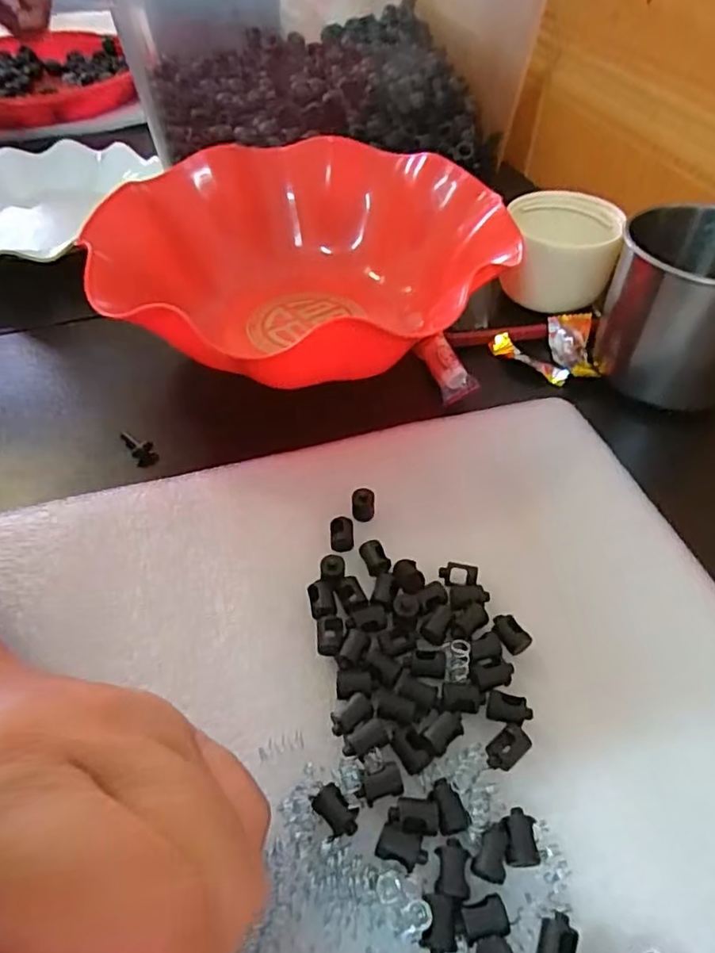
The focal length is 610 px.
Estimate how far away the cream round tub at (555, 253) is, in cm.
35.6
